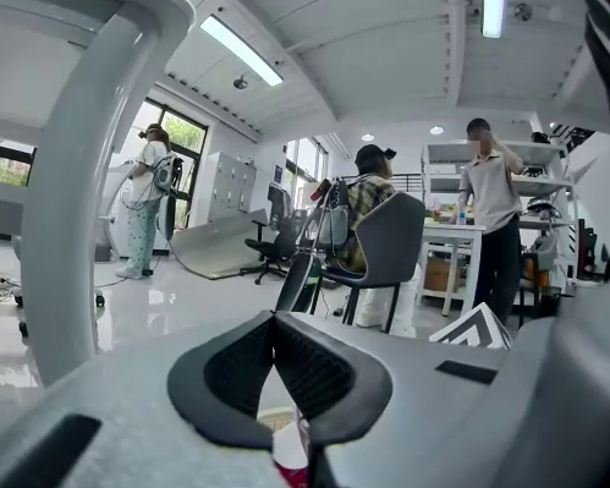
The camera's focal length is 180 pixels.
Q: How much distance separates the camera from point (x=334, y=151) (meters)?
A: Roughly 5.99 meters.
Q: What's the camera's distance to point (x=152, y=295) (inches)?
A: It's roughly 42 inches from the lens.
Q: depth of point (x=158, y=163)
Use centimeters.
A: Point (x=158, y=163) sits about 119 centimeters away.
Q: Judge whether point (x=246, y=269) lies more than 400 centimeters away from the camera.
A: No
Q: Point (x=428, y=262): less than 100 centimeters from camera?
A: No
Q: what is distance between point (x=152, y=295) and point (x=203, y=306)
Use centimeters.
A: That's roughly 42 centimeters.
